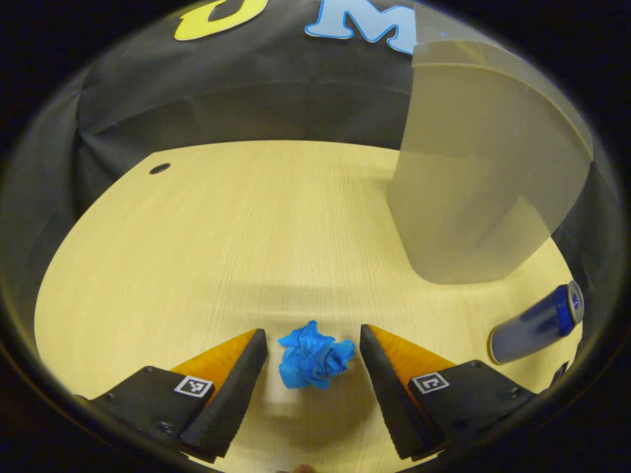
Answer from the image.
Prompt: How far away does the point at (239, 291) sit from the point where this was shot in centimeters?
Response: 18.4 cm.

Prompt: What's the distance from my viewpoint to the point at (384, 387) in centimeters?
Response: 7.5 cm.

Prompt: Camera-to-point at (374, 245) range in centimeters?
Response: 23.2 cm.

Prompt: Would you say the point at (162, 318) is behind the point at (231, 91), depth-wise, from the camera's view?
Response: No.

